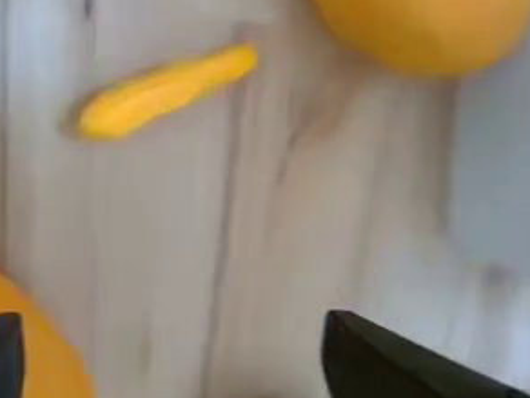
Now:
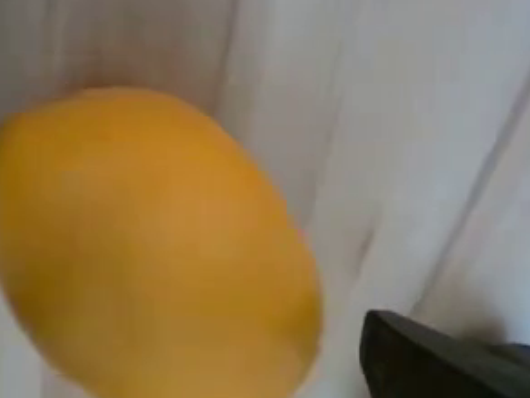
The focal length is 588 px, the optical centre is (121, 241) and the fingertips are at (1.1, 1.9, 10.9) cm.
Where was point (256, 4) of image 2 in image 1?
[20, 190]
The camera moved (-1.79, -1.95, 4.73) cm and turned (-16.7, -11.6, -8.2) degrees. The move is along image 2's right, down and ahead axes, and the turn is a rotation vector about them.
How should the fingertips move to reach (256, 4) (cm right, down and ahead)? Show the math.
Match in image 1: (20, 190)
Lens distortion: small
With the camera's turn undone = (20, 190) rotated by (16.7, 11.6, 8.2) degrees = (159, 3)
Disparity in x = 159 - 256 = -97 px
Pixels from centre = 159 - 121 = 38 px
Depth = (focal length * move right - pixels from centre * move ahead) / disparity = (588 * (-1.79) - 38 * 4.73) / (-97) = (-1052.52 - 179.74) / (-97) = -1232.26 / (-97) = 12.7 cm
Right of the camera = (x - centre x) * depth / focal length = (256 - 121) * 12.7 / 588 = 2.9 cm
Down from the camera = (y - centre y) * depth / focal length = (4 - 241) * 12.7 / 588 = -5.1 cm
From the fingertips = (right, down, depth) - fingertips = (2.9, -5.1, 12.7) - (1.1, 1.9, 10.9) = (1.8, -7.0, 1.8) cm
Would closing now pinch that exact spot? no
